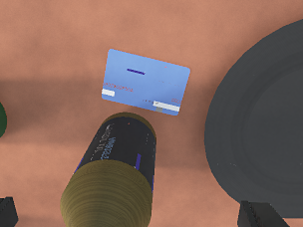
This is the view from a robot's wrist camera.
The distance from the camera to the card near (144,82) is 306 millimetres.
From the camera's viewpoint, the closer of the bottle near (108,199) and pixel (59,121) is the bottle near (108,199).
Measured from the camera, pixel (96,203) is 183 millimetres away.
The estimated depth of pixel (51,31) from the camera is 295 millimetres.
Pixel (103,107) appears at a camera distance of 319 millimetres.
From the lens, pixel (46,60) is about 304 millimetres away.
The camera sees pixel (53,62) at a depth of 305 millimetres.
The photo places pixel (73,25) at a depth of 292 millimetres.
